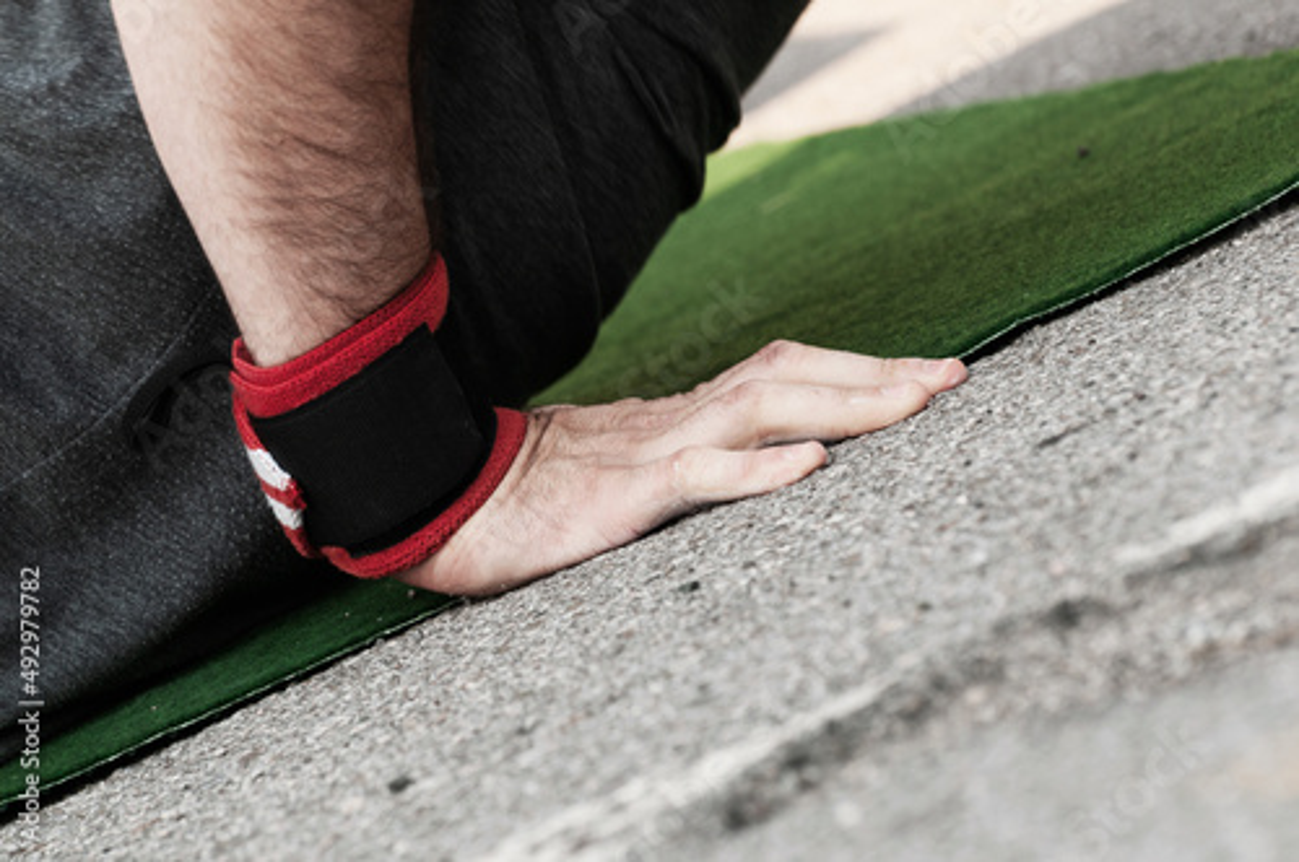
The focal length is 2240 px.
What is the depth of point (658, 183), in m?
0.915
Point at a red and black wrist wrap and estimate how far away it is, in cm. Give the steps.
Position in the image: (375, 437)
Endpoints: (323, 556), (445, 266)
Apparent size = √((445 − 323)² + (556 − 266)²) = 315 px
True size ≈ 10.1 cm
Distance from the camera = focal length × true size ÷ apparent size = 2240 × 10.1 ÷ 315 = 71.8 cm
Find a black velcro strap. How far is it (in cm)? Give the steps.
Position in the image: (383, 447)
Endpoints: (305, 499), (463, 393)
Apparent size = √((463 − 305)² + (499 − 393)²) = 190 px
True size ≈ 6.1 cm
Distance from the camera = focal length × true size ÷ apparent size = 2240 × 6.1 ÷ 190 = 71.9 cm
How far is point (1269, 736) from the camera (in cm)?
51.8
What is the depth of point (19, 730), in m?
0.790
